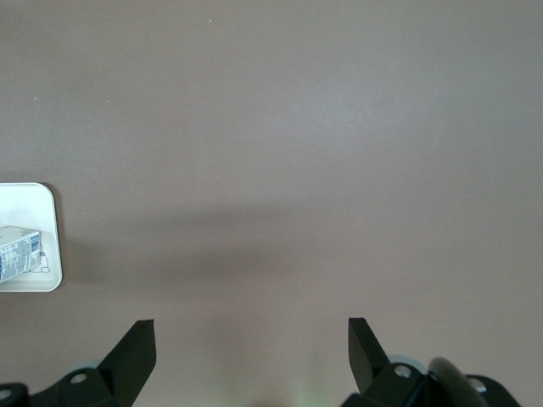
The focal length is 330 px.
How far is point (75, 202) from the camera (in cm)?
63.5
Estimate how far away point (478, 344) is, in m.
0.642
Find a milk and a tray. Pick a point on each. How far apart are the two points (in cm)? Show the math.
Milk: pixel (19, 253), depth: about 59.2 cm
Tray: pixel (35, 195), depth: about 63.0 cm
Difference across the image: about 10.8 cm
Depth difference = 63.0 - 59.2 = 3.8 cm
Distance = sqrt(difference across the image^2 + depth difference^2) = sqrt(10.8^2 + 3.8^2) = 11.4 cm
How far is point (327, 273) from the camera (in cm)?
63.4
